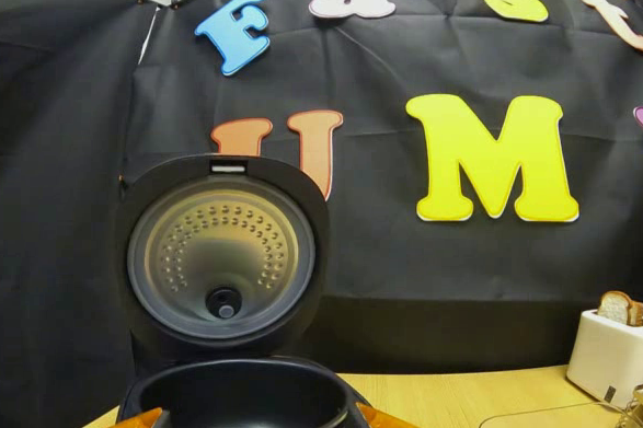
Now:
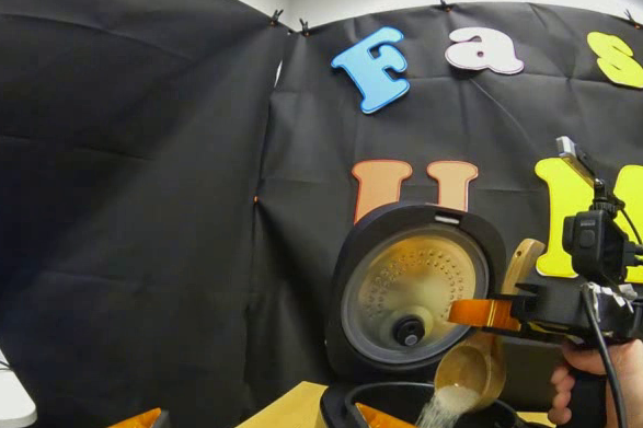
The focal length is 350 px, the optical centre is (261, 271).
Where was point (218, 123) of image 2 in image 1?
[76, 107]
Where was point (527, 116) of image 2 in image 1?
[396, 56]
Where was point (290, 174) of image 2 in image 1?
[152, 148]
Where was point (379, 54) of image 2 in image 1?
[241, 15]
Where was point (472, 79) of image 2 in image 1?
[337, 27]
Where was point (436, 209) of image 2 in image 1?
[213, 158]
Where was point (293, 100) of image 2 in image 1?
[156, 73]
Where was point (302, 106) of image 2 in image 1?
[165, 78]
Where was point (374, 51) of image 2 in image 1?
[236, 14]
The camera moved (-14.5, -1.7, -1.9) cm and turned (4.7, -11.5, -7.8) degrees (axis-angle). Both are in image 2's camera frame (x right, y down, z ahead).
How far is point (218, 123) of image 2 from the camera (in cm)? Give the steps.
In image 1: (76, 107)
Lens distortion: too large to triangulate
Depth: about 87.9 cm
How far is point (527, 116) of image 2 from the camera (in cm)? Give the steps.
In image 1: (396, 56)
Lens distortion: too large to triangulate
Depth: about 57.1 cm
